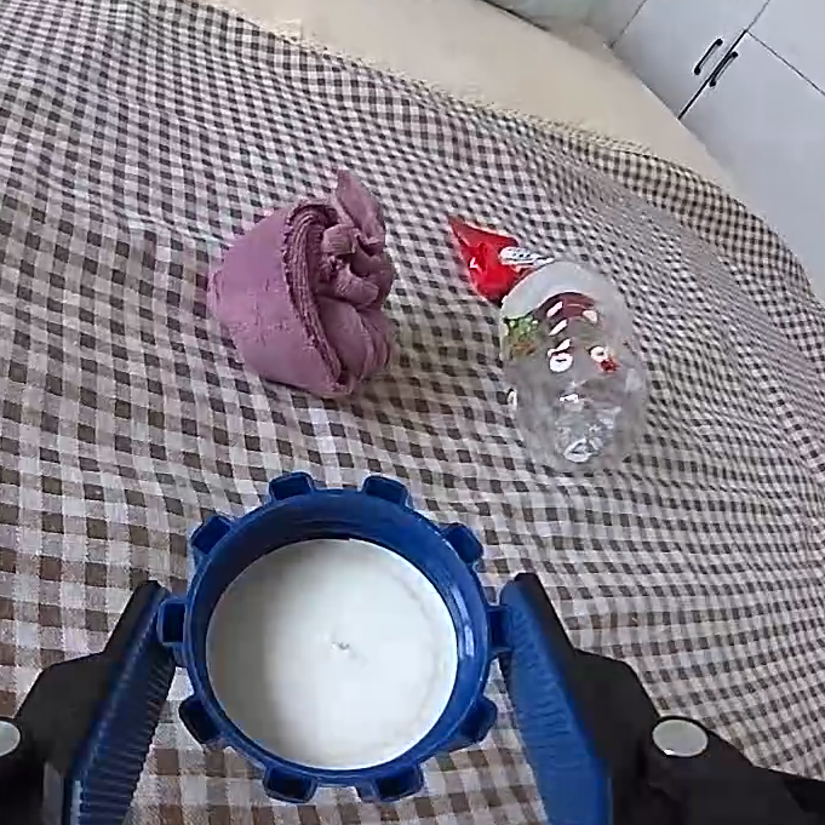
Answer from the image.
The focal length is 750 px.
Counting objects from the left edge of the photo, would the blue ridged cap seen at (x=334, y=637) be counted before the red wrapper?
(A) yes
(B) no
A
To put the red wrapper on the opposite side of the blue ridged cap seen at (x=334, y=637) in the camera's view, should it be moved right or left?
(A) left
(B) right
A
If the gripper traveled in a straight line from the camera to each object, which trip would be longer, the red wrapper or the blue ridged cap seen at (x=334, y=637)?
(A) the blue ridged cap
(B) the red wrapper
B
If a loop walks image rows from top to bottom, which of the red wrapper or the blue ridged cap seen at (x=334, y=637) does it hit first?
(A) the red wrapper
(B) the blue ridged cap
A
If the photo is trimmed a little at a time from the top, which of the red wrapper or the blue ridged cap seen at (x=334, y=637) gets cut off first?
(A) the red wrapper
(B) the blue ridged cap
A
